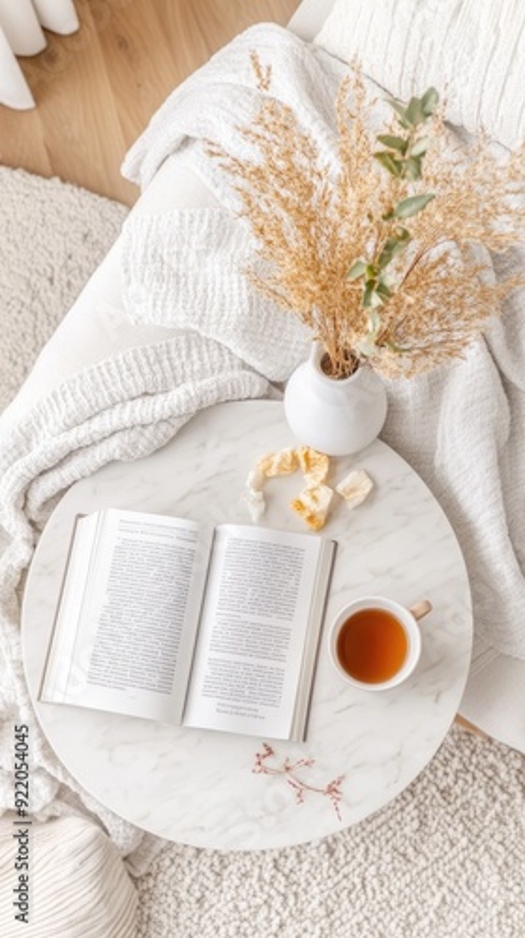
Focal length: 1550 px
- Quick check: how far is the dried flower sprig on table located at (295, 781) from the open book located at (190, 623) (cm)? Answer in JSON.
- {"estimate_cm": 18}
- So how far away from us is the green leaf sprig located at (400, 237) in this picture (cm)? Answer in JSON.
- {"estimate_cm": 120}
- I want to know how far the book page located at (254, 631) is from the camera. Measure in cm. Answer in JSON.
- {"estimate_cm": 153}
